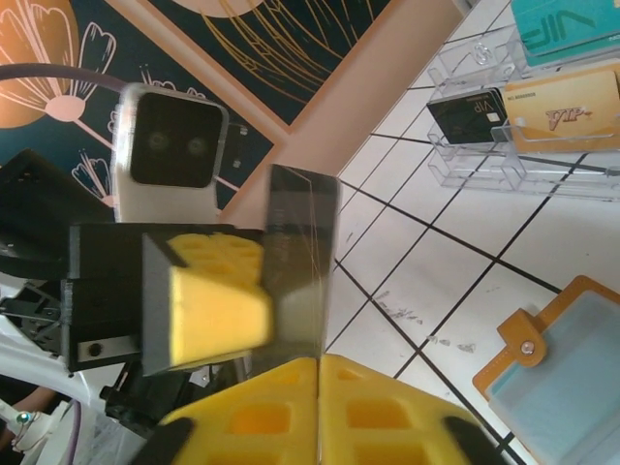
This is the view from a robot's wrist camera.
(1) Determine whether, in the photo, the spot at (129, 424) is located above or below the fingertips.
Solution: below
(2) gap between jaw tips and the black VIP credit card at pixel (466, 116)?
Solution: 34.1 centimetres
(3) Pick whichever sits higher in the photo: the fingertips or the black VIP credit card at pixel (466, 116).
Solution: the black VIP credit card at pixel (466, 116)
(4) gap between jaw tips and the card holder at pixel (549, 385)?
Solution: 19.7 centimetres
